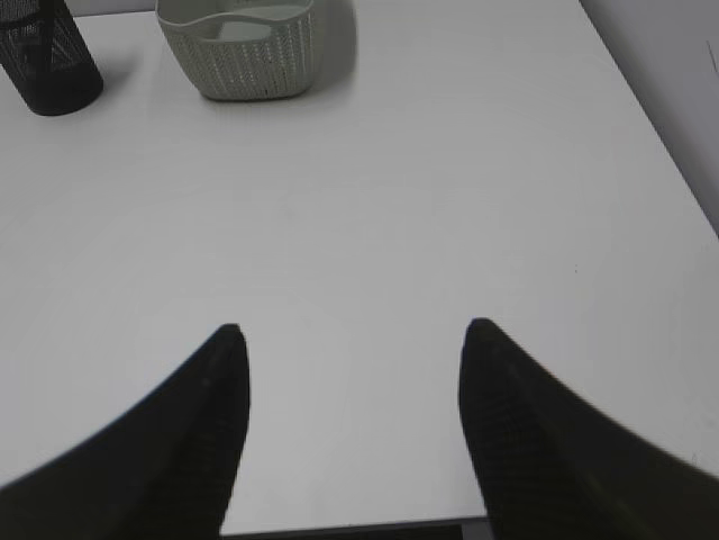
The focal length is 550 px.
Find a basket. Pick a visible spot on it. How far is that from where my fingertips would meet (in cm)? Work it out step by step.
Where the fingertips would meet: at (356, 364), depth ~ 12.1 cm
Basket: at (252, 52), depth ~ 48.9 cm
Ahead = object depth - fingertip depth = 48.9 - 12.1 = 36.8 cm
Right of the fingertips ~ -9.6 cm
Down from the fingertips ~ -19.9 cm
Straight-line distance = sqrt(ahead**2 + right**2 + down**2) = sqrt(36.8**2 + (-9.6)**2 + (-19.9)**2) = 42.9 cm
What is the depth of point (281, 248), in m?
0.428
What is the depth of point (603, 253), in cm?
40.7
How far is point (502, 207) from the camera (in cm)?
44.0
